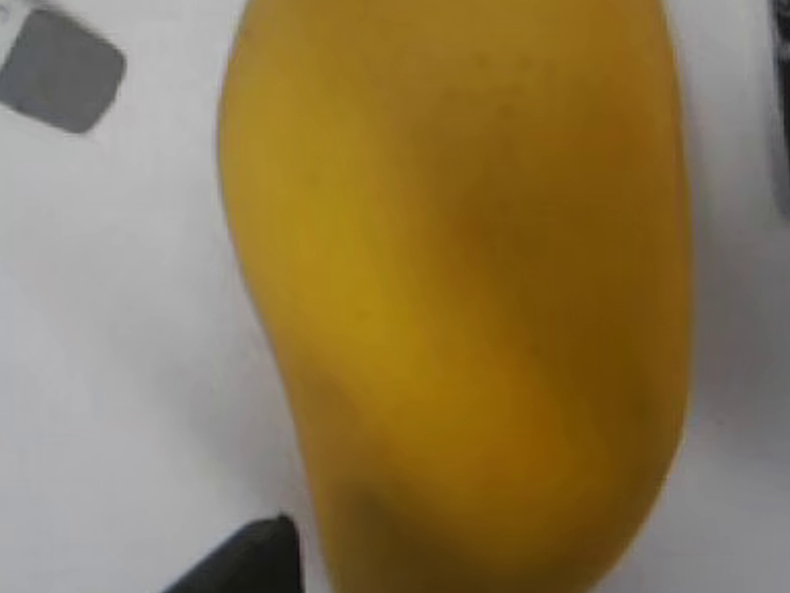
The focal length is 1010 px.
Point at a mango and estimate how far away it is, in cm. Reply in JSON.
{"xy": [454, 152], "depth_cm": 11.8}
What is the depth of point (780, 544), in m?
0.192
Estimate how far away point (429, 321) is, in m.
0.122
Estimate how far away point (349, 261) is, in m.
0.124
